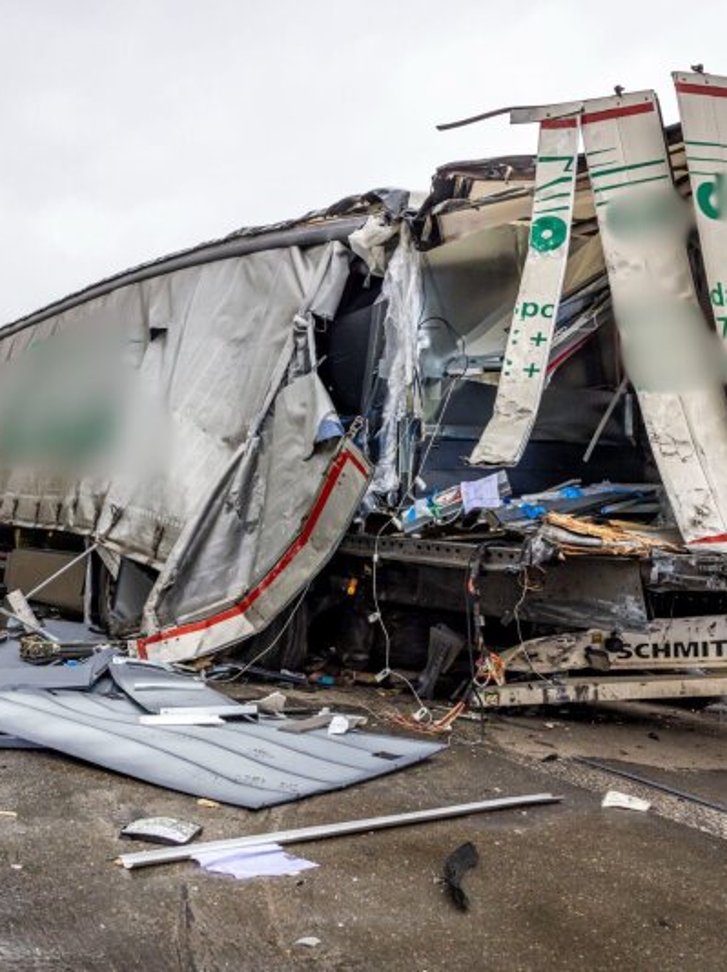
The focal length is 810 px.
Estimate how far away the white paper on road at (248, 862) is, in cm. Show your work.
Endpoints: (202, 869), (316, 863)
True size ≈ 31.1 cm
Size in pixels = √((316 - 202)² + (869 - 863)²) = 114 px
Distance from the camera = focal length · true size / size in pixels = 810 · 31.1 / 114 = 221.0 cm
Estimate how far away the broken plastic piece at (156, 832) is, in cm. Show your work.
Endpoints: (125, 825), (198, 837)
True size ≈ 21.3 cm
Size in pixels = √((198 - 125)² + (837 - 825)²) = 74 px
Distance from the camera = focal length · true size / size in pixels = 810 · 21.3 / 74 = 233.1 cm
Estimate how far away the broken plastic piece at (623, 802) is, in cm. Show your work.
Endpoints: (602, 798), (651, 805)
True size ≈ 18.5 cm
Size in pixels = √((651 - 602)² + (805 - 798)²) = 49 px
Distance from the camera = focal length · true size / size in pixels = 810 · 18.5 / 49 = 305.8 cm
